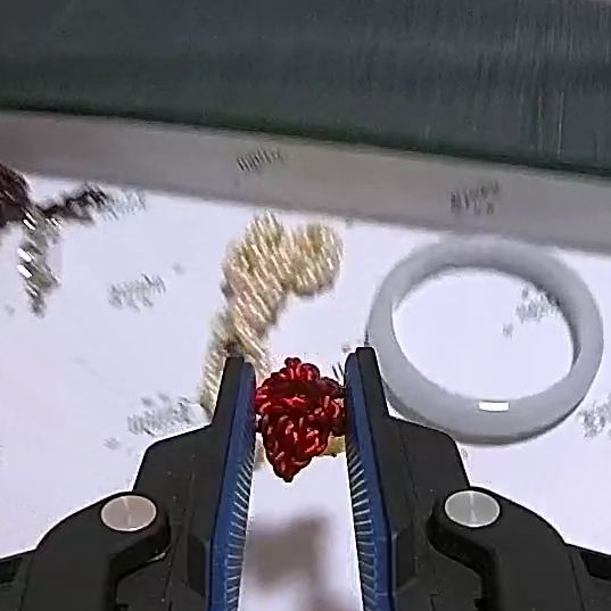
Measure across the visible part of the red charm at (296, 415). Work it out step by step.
True size ~ 1.6 cm
Edge pixels: (266, 379), (325, 449)
Size in the image = sqrt((325 - 266)**2 + (449 - 379)**2) = 92 px
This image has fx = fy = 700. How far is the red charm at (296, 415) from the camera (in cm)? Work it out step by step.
Depth = focal length * true size / size in the image = 700 * 1.6 / 92 = 12.2 cm
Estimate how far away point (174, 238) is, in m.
0.23
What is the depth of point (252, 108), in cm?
31.0
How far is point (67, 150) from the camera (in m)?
0.25
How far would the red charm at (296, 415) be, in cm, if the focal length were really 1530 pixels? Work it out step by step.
Depth = focal length * true size / size in the image = 1530 * 1.6 / 92 = 26.6 cm
